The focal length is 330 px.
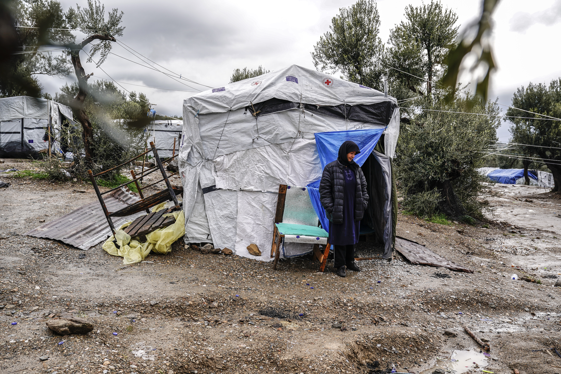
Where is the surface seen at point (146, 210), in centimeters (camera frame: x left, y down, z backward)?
(305, 54, -752)

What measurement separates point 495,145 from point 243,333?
17612mm

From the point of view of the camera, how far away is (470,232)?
31.6 ft

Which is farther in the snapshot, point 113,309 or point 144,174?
point 144,174

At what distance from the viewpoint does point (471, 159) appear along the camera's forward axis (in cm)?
1058

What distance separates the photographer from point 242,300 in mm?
4094

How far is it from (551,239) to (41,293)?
11.8 m

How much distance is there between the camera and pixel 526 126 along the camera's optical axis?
68.6ft

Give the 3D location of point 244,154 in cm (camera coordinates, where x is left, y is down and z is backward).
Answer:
(65, -58, -599)

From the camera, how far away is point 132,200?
8148mm

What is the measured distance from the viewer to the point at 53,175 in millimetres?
10266

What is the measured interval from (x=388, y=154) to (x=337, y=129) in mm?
1061

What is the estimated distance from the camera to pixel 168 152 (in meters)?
20.3

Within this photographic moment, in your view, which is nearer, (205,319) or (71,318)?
(71,318)

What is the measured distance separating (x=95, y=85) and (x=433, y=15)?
337 inches

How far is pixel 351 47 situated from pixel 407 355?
13676mm

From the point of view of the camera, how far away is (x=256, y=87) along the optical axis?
580 centimetres

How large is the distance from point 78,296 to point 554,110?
22.5m

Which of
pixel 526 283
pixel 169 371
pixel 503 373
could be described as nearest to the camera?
pixel 169 371

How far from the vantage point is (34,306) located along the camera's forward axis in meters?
3.48

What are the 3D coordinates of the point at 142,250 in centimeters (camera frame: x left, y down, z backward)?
(226, 103, -543)

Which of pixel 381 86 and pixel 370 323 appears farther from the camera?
pixel 381 86

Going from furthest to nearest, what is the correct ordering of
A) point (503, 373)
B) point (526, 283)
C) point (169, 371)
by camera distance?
point (526, 283)
point (503, 373)
point (169, 371)
